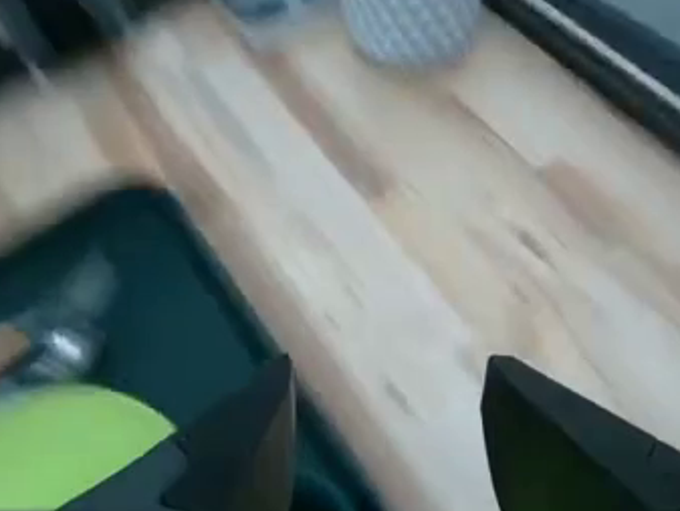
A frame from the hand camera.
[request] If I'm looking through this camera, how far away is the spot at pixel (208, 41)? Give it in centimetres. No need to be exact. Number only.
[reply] 70
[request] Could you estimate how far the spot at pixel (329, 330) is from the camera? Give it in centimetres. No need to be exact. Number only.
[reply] 50
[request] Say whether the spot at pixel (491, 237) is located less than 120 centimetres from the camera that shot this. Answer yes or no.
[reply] yes
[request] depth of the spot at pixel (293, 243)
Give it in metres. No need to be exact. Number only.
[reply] 0.55
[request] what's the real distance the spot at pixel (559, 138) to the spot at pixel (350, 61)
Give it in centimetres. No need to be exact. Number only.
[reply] 22
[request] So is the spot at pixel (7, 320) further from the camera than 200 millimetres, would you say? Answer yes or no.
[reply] yes
